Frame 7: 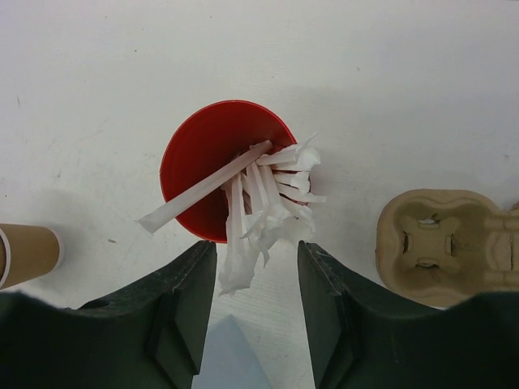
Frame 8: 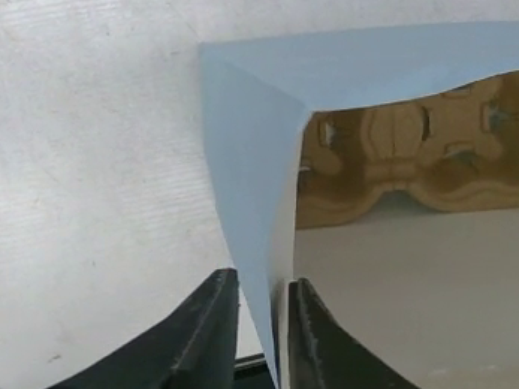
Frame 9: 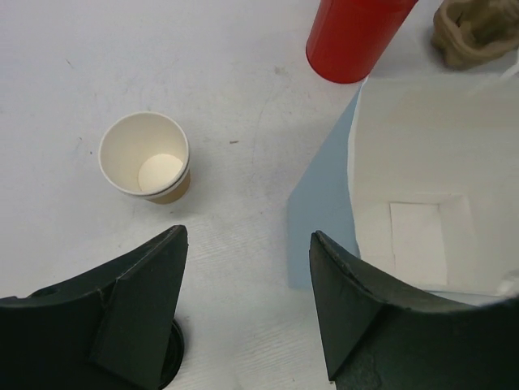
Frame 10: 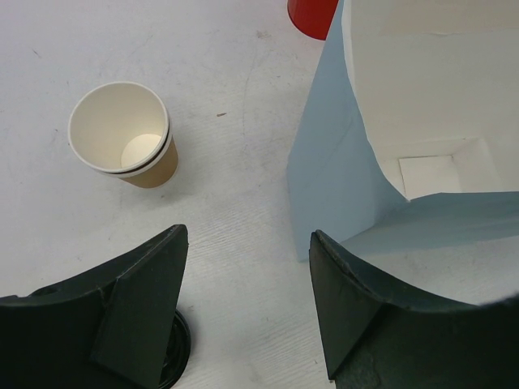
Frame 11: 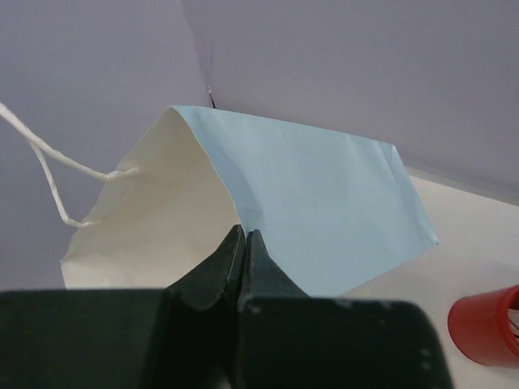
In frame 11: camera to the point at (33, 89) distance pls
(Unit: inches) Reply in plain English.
The point at (33, 89) has a depth from the camera of 12.9 in.
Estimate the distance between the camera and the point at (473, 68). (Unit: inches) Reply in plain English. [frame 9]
The estimated depth of the point at (473, 68) from the camera is 19.1 in.
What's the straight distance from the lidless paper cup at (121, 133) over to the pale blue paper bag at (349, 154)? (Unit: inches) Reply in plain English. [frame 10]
A string stretched from the lidless paper cup at (121, 133) to the pale blue paper bag at (349, 154) would measure 11.0 in.
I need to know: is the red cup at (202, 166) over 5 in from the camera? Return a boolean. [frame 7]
True
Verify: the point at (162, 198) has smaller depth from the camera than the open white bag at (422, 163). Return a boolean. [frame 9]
False
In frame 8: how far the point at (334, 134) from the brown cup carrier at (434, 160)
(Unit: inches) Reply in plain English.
The distance of the point at (334, 134) from the brown cup carrier at (434, 160) is about 2.5 in.
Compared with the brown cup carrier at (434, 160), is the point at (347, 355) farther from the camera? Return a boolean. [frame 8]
False
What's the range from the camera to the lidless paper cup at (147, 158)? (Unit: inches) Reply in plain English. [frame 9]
Judging by eye, the lidless paper cup at (147, 158) is 15.5 in from the camera.
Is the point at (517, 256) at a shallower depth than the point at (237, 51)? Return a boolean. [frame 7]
True
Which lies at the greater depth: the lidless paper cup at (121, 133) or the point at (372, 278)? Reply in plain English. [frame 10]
Between the lidless paper cup at (121, 133) and the point at (372, 278), the object deeper in the scene is the lidless paper cup at (121, 133).
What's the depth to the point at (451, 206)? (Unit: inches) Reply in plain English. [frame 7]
The z-distance from the camera to the point at (451, 206) is 11.2 in.
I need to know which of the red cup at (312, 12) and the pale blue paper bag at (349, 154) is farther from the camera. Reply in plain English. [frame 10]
Of the red cup at (312, 12) and the pale blue paper bag at (349, 154), the more remote from the camera is the red cup.
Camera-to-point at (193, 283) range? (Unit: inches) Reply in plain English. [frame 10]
The camera depth at the point at (193, 283) is 13.7 in.
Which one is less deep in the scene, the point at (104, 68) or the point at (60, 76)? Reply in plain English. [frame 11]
From the camera's viewpoint, the closer of the point at (104, 68) and the point at (60, 76) is the point at (60, 76).
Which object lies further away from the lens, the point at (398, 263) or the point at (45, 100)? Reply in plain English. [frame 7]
In terms of distance to the camera, between the point at (398, 263) and the point at (45, 100) the larger belongs to the point at (45, 100).
